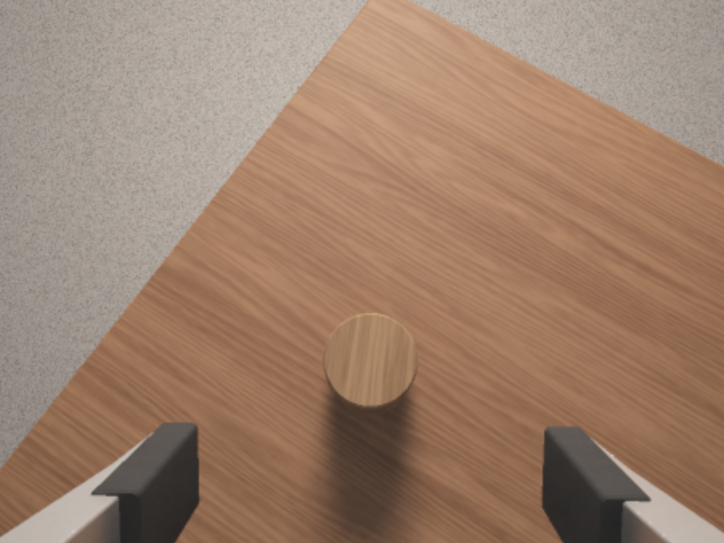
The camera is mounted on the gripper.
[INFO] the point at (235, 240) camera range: 0.34 m
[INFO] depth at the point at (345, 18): 1.30 m
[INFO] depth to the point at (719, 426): 0.31 m
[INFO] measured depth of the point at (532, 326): 0.32 m
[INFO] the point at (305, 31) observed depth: 1.29 m
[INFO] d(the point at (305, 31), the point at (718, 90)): 0.87 m
